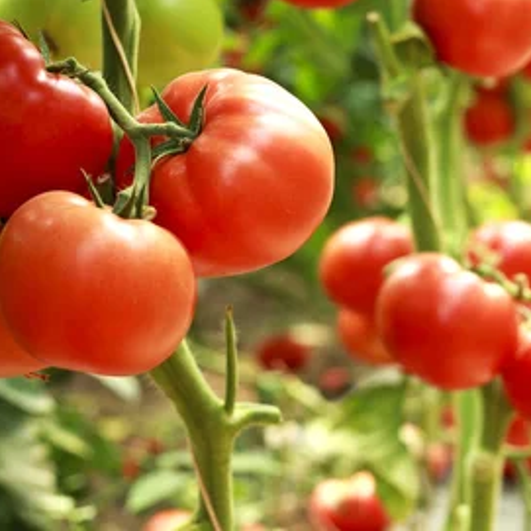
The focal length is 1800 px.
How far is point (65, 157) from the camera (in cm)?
68.9
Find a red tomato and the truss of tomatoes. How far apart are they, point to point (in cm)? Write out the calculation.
Red tomato: pixel (241, 173), depth ≈ 69.2 cm
Truss of tomatoes: pixel (87, 247), depth ≈ 65.2 cm
Offset in the image plane ≈ 5.8 cm
Depth offset = 69.2 − 65.2 = 4.0 cm
Total distance = √(offset in the image plane² + depth offset²) = √(5.8² + 4.0²) = 7.0 cm
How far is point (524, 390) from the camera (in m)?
1.03
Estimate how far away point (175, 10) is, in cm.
83.5
